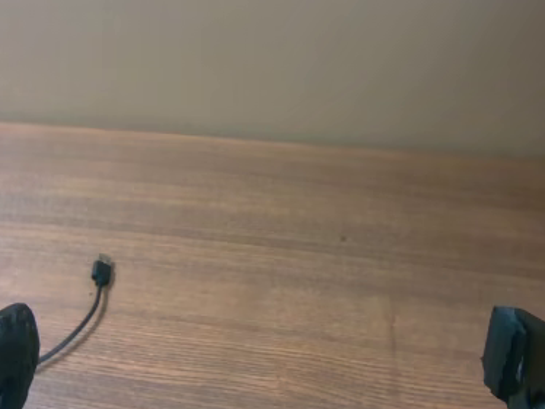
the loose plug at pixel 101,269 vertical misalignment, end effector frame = 6.6 inches down.
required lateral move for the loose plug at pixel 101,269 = Left.
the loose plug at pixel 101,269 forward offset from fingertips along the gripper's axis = 9.1 inches.
